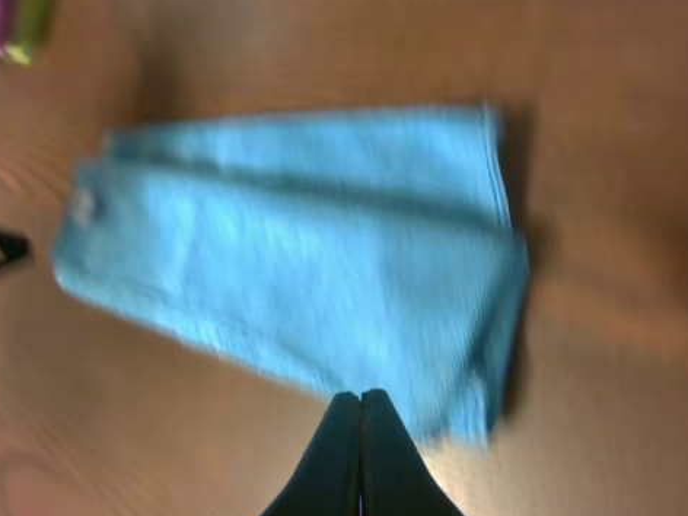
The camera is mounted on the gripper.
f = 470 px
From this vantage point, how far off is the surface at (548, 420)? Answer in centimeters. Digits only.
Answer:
16.3
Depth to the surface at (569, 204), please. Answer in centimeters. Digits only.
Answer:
16.8
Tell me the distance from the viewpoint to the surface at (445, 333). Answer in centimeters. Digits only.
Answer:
17.4
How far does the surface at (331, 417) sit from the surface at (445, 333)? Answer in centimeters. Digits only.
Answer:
9.8
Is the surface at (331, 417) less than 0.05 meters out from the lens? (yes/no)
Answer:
No
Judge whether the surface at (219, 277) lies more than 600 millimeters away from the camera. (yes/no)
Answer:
No
